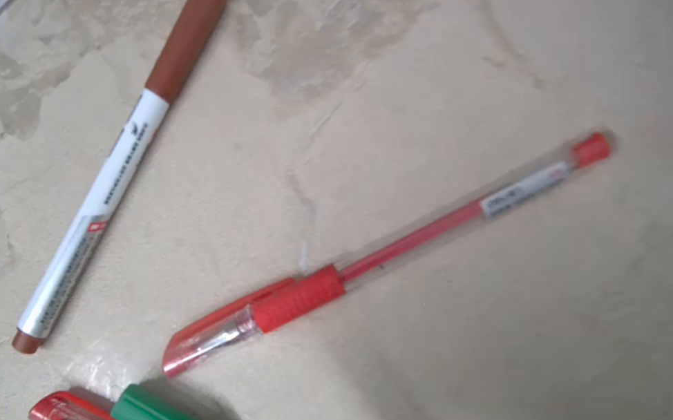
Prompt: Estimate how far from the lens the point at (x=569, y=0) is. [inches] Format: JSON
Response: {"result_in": 6.4}

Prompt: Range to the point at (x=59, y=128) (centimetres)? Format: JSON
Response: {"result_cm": 18.1}

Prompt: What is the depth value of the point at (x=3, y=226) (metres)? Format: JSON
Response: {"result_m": 0.177}

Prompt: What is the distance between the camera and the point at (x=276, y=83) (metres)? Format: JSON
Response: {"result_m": 0.171}

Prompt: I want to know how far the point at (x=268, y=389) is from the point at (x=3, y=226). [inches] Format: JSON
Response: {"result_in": 4.9}

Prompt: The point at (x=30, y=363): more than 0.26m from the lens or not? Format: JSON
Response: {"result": false}

